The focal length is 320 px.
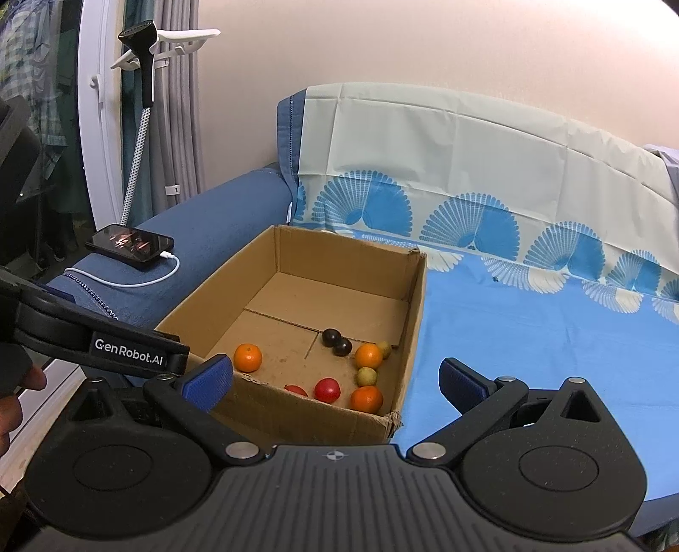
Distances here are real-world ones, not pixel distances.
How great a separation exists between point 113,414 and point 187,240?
46.1 cm

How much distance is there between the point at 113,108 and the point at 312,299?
975 millimetres

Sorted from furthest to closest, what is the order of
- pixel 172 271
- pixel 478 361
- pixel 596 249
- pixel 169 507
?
pixel 596 249 > pixel 478 361 > pixel 172 271 > pixel 169 507

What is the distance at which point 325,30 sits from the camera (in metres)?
0.750

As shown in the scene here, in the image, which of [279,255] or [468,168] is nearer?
[279,255]

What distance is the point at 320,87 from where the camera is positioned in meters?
0.734

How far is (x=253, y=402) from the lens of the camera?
287 mm

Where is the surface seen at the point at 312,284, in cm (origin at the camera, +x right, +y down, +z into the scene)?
(-4.3, 0.0, 59.0)

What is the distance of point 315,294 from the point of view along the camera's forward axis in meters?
0.566

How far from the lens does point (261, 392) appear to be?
276 millimetres

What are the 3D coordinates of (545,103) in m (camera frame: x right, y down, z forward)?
(0.625, -0.539, 0.681)

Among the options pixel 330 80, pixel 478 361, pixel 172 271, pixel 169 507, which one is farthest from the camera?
pixel 330 80

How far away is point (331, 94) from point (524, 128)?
1.673 feet

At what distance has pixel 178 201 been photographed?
884 millimetres

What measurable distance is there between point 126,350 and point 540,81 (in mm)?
1082

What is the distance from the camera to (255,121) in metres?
0.963

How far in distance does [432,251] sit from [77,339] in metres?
0.750

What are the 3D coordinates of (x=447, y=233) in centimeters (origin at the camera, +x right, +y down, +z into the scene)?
(28.3, -13.0, 77.2)

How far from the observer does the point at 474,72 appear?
2.328 ft

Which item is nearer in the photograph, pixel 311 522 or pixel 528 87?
pixel 311 522

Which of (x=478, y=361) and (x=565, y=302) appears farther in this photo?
(x=565, y=302)

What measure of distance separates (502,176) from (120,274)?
0.822 meters

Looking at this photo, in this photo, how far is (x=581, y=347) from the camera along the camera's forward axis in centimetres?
48.1
